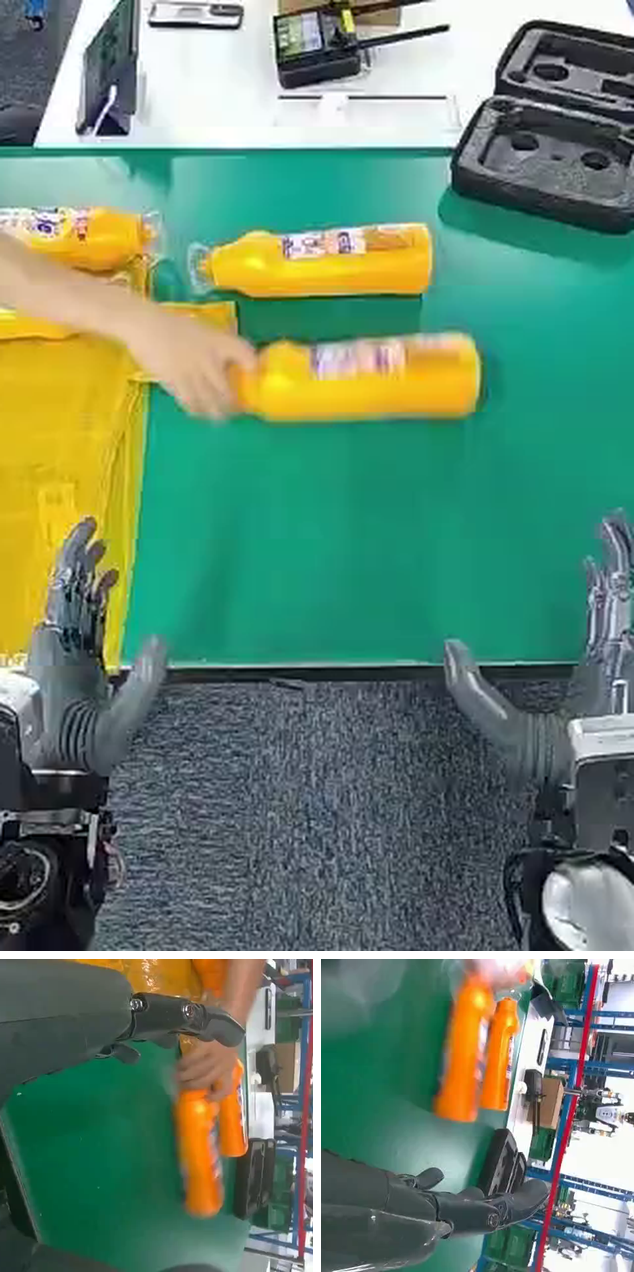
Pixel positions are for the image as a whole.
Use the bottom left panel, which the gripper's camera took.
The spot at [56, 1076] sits 30.0 cm from the camera.
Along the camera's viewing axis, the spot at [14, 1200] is 27.2 cm out.
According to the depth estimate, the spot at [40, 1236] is 29.6 cm from the camera.
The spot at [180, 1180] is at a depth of 54.1 cm.
